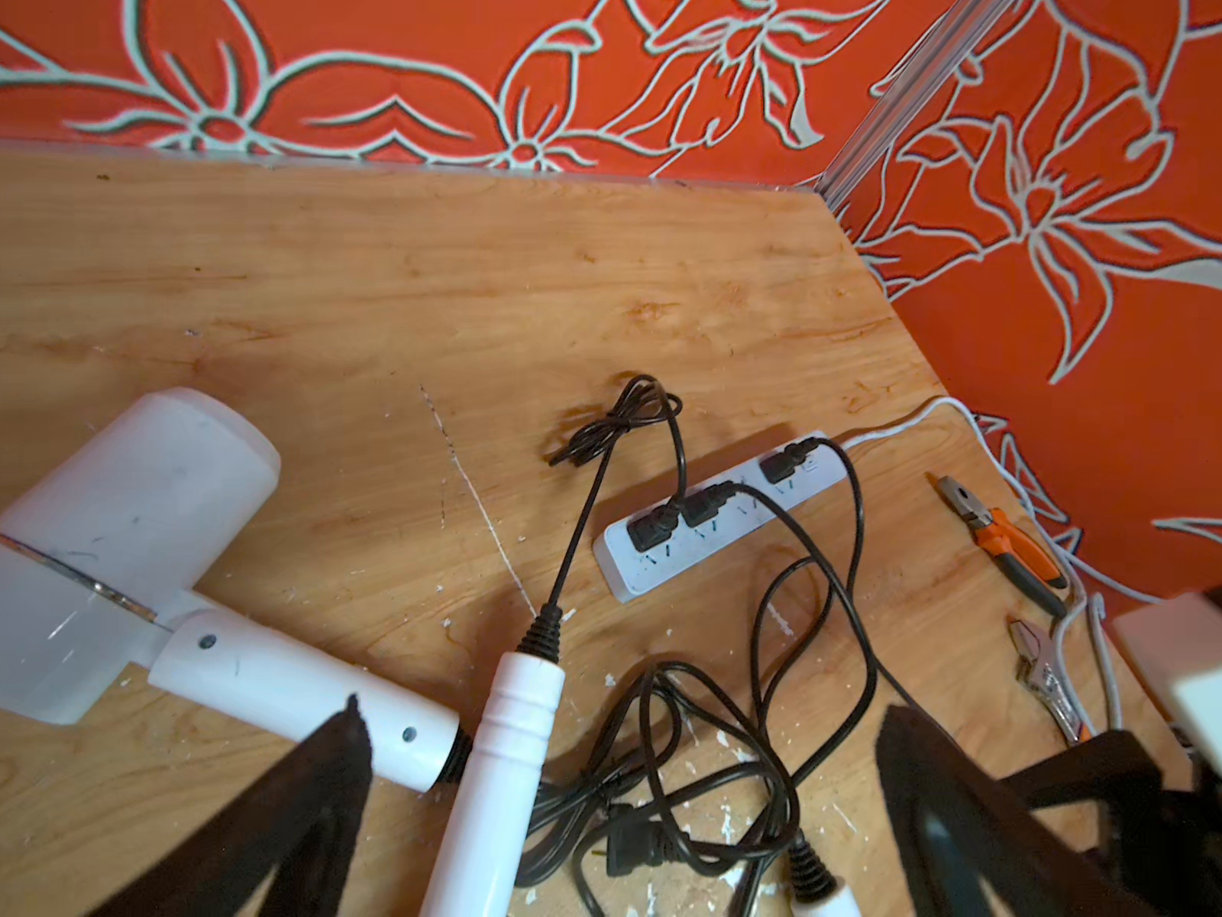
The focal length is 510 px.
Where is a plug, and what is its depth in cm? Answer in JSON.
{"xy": [787, 460], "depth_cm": 37.8}
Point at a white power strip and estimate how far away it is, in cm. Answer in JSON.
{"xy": [635, 571], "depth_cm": 31.9}
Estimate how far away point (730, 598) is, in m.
0.36
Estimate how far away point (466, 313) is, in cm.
37.8
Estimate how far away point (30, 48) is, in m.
0.29
